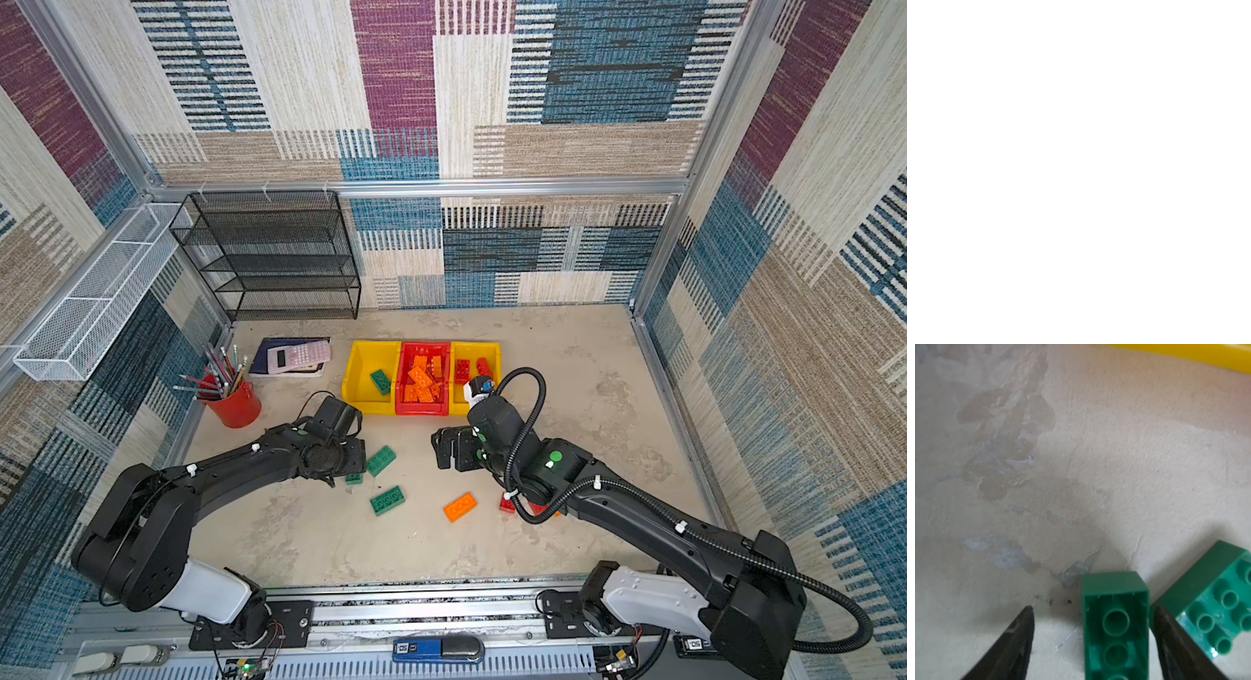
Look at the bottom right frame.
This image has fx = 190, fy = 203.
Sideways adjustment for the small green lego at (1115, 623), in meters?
right: 0.012 m

